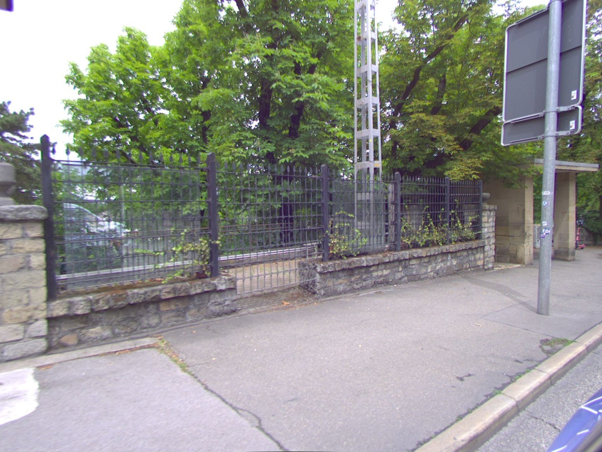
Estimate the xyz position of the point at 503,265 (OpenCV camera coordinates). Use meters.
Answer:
(6.16, 1.16, 11.54)

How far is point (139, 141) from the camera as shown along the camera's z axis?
14.3 meters

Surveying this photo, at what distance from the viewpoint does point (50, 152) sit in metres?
3.54

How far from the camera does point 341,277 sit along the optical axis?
6338 mm

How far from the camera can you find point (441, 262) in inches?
336

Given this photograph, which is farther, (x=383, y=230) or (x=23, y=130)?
(x=23, y=130)

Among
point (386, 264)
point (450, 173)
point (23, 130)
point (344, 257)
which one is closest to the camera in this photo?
point (344, 257)

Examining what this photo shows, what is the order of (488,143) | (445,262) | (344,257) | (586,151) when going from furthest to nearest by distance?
(586,151)
(488,143)
(445,262)
(344,257)

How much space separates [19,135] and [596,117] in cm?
3648

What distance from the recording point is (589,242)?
2143cm

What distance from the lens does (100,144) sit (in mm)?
12881

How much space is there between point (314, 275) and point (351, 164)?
15.6 feet

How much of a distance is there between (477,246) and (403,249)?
3.20 m

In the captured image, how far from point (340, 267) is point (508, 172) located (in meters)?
7.37

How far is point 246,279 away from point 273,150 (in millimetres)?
3812

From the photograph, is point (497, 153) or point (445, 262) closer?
point (445, 262)

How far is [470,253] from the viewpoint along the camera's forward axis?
31.3 ft

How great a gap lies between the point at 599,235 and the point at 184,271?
2561cm

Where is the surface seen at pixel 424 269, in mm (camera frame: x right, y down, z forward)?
(2651, 909, 8111)

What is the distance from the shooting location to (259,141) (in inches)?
344

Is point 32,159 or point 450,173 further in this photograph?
point 32,159

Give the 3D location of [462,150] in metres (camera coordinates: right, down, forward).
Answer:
(4.74, -2.14, 11.03)

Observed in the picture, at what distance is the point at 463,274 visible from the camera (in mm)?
9107
